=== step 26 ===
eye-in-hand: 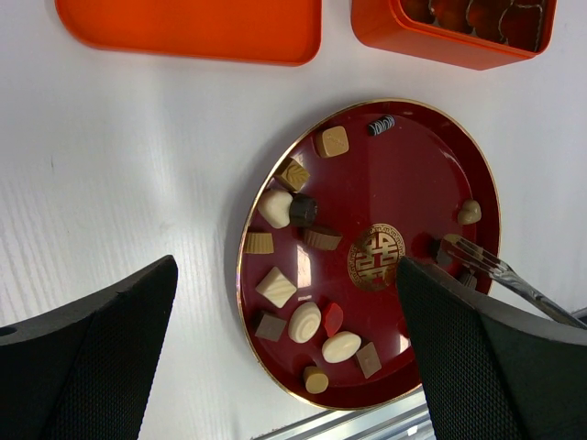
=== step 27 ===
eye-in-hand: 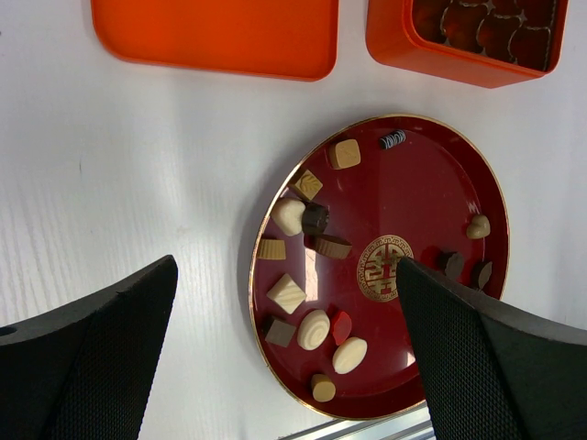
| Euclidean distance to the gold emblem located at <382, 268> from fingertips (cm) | 24 |
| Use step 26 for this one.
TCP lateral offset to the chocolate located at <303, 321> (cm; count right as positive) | 1 |
